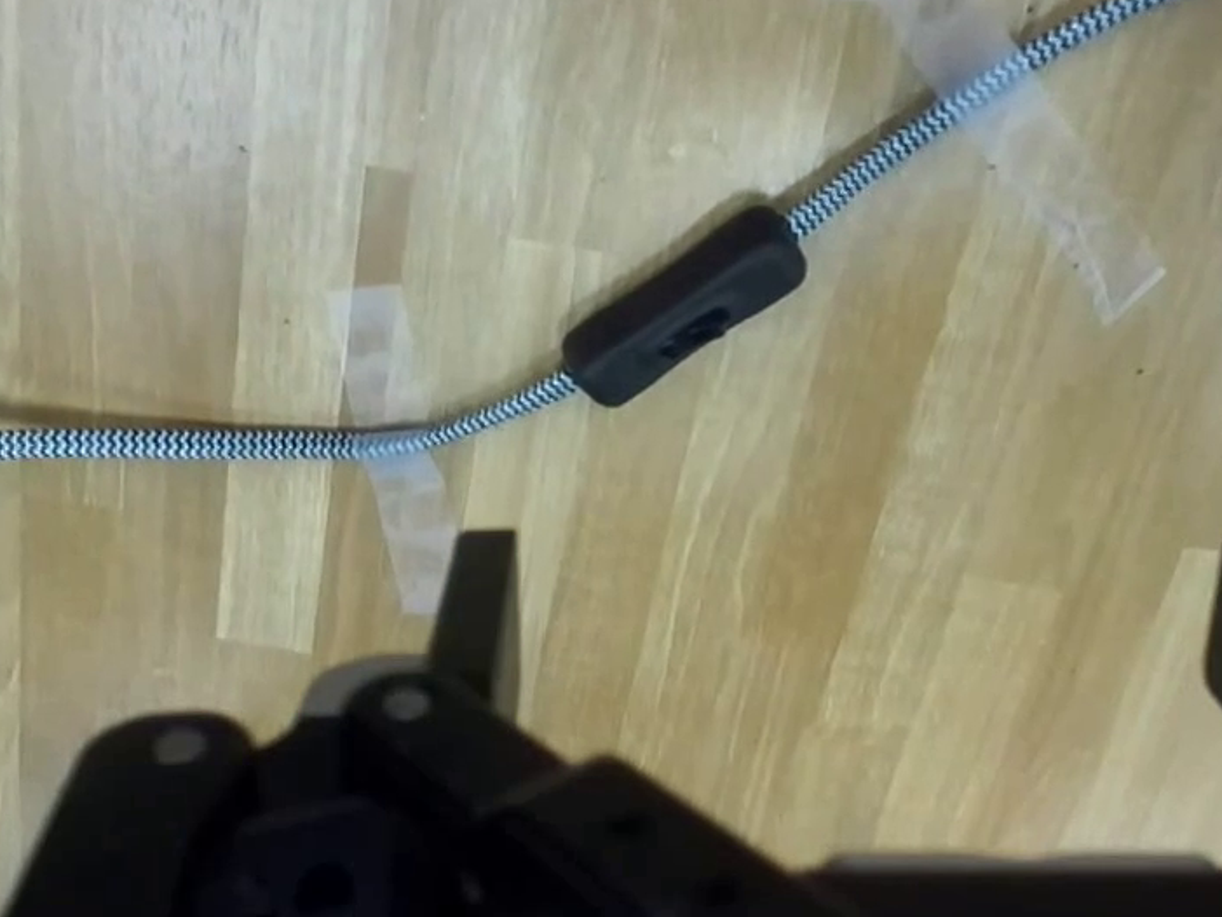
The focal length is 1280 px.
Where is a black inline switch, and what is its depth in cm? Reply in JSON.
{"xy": [738, 271], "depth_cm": 27.5}
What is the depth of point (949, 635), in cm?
33.7
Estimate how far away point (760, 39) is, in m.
0.273
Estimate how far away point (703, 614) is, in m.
0.334
